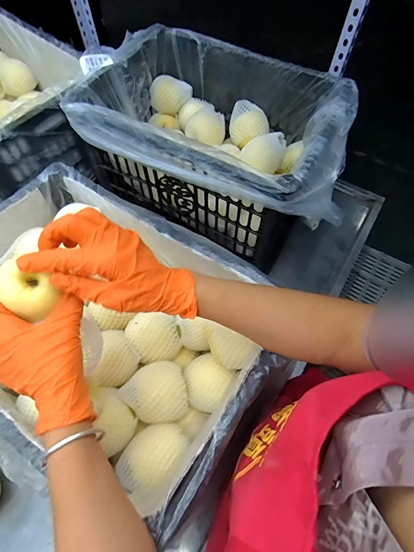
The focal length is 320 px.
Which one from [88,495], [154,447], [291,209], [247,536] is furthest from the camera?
[291,209]

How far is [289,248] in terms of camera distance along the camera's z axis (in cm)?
74.7

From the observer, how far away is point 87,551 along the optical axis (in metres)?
0.27

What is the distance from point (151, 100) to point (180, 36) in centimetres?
14.8

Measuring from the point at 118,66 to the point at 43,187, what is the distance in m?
0.32

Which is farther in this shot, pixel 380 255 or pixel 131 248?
pixel 380 255

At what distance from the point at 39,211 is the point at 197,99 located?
0.47m

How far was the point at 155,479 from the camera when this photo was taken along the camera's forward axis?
410 mm

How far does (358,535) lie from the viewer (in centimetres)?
20.3

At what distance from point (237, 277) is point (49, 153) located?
53.5cm

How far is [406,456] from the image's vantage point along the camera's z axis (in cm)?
20.9

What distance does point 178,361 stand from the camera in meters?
0.55

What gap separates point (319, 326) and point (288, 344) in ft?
0.14

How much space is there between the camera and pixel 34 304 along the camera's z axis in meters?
0.34

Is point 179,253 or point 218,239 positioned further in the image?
point 218,239

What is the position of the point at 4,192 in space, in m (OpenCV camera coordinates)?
(-0.421, -0.173, 0.675)

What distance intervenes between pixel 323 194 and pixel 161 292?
0.34 metres

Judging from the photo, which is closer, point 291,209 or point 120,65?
point 291,209

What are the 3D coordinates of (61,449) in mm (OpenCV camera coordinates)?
(-134, 160, 298)

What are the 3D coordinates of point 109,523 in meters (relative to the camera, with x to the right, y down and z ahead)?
(-0.087, 0.221, 0.289)

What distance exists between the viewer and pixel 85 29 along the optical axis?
34.65 inches

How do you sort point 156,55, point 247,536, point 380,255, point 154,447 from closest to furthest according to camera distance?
point 247,536 < point 154,447 < point 156,55 < point 380,255

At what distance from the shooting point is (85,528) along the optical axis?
0.28 m
